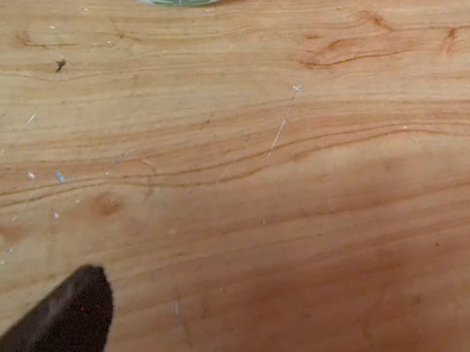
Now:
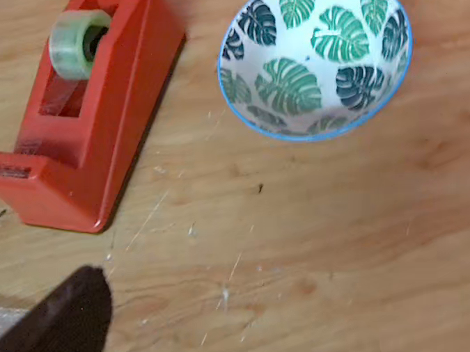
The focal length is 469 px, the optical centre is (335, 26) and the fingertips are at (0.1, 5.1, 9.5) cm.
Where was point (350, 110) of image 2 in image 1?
out of view
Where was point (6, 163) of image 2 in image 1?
out of view
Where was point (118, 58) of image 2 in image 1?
out of view
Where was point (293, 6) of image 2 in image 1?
out of view
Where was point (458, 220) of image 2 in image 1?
[347, 132]
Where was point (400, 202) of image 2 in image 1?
[271, 103]
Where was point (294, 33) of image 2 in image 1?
out of view
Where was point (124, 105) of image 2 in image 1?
out of view
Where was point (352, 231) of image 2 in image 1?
[194, 134]
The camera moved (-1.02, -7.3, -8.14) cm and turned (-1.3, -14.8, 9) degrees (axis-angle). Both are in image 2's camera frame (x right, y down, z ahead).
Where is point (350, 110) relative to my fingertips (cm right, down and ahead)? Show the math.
Match in image 1: out of view, so can't triangulate
Depth ~ 31.0 cm
Right of the camera ~ 1.0 cm
Down from the camera ~ 5.2 cm
Offset = (right, down, depth) - fingertips = (1.0, 5.2, 31.0) - (0.1, 5.1, 9.5) = (0.9, 0.1, 21.5) cm
Between the fingers? no
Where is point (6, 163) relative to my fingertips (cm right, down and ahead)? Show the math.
Match in image 1: out of view, so can't triangulate
Depth ~ 26.6 cm
Right of the camera ~ -18.7 cm
Down from the camera ~ 7.3 cm
Offset = (right, down, depth) - fingertips = (-18.7, 7.3, 26.6) - (0.1, 5.1, 9.5) = (-18.8, 2.2, 17.1) cm
Between the fingers? no
